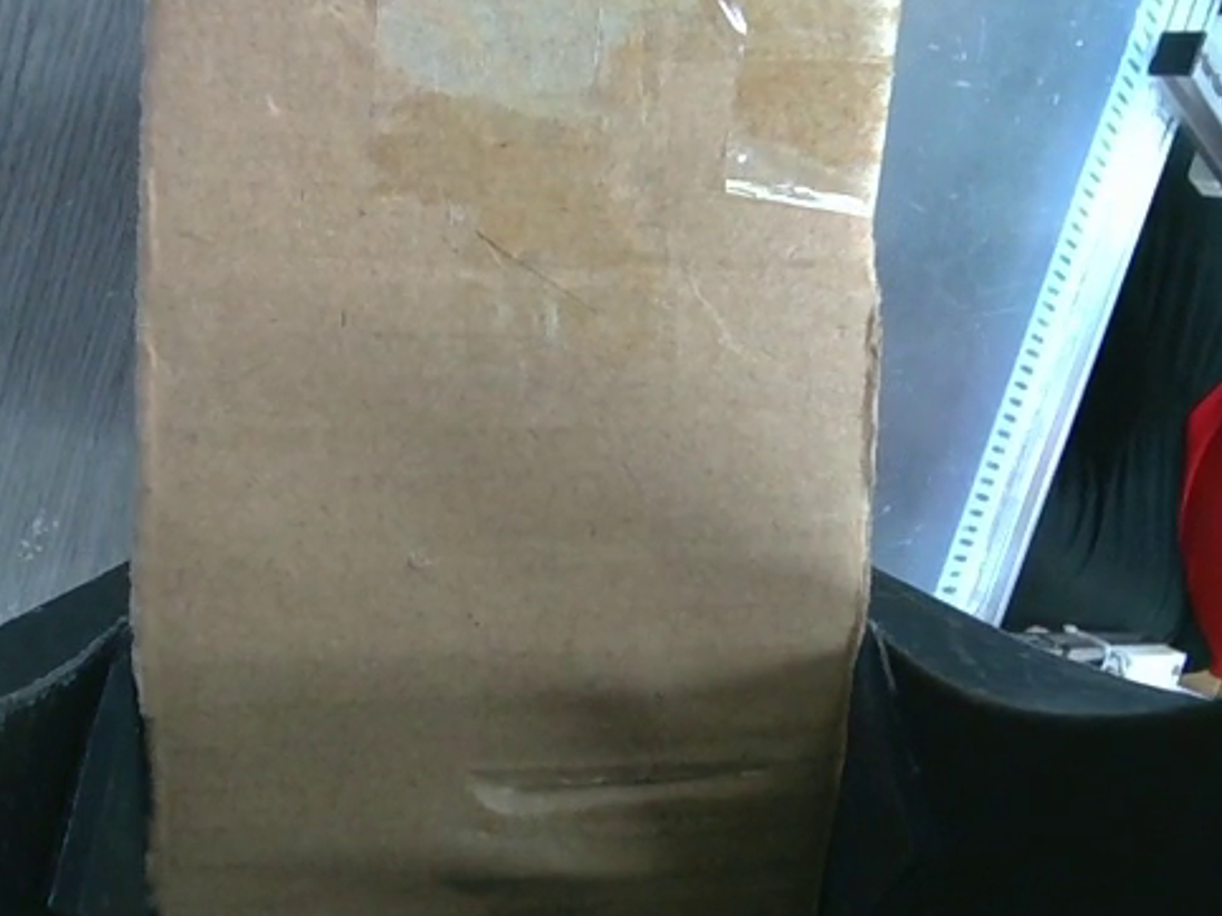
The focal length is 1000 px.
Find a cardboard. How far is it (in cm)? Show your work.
Position in the image: (527, 39)
Edge pixels: (144, 361), (870, 375)
Apparent size = sqrt((870 - 144)^2 + (375 - 361)^2) = 726 px
Actual size: about 5.8 cm
Depth = focal length * actual size / apparent size = 1000 * 5.8 / 726 = 8.0 cm
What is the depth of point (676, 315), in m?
0.079
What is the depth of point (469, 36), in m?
0.074
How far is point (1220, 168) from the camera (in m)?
0.757
